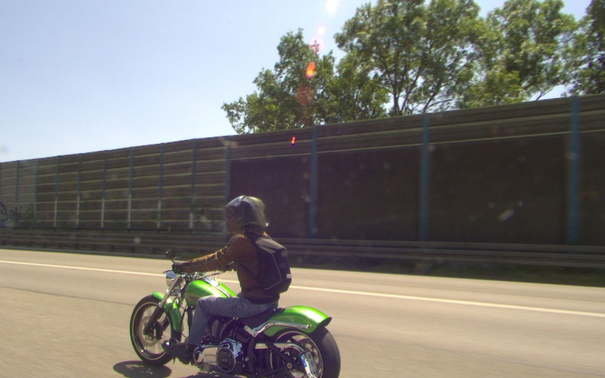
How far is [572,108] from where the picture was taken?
12.9 meters

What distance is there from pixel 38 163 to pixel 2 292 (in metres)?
19.2

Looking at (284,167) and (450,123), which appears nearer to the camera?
(450,123)

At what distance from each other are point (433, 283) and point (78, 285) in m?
8.39

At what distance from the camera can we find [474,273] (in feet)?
41.1

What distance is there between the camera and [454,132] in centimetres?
1427

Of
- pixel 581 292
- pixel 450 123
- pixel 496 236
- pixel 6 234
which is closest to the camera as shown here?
pixel 581 292

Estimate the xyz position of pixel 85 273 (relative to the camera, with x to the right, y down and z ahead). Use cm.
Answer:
(-615, 228, 1172)

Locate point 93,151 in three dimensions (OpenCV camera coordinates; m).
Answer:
(-11.04, -1.93, 22.19)

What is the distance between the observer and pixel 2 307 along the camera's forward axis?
6.91 metres

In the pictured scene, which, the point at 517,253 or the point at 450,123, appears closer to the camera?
the point at 517,253

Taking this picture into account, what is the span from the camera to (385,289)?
946 cm

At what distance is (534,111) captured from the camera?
13.3 metres

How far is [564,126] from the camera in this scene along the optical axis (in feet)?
42.5

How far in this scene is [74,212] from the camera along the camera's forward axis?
22.6 meters

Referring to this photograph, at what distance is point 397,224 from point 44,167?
20.6 m

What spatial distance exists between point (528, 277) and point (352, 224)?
18.6 feet

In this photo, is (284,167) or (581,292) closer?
(581,292)

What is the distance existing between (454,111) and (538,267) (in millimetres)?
5162

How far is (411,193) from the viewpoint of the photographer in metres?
14.6

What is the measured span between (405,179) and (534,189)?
3.69m

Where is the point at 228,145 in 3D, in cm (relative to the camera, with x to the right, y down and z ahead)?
(-317, -177, 1831)

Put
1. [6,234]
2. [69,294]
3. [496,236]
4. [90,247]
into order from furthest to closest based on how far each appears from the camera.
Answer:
[6,234] > [90,247] > [496,236] > [69,294]
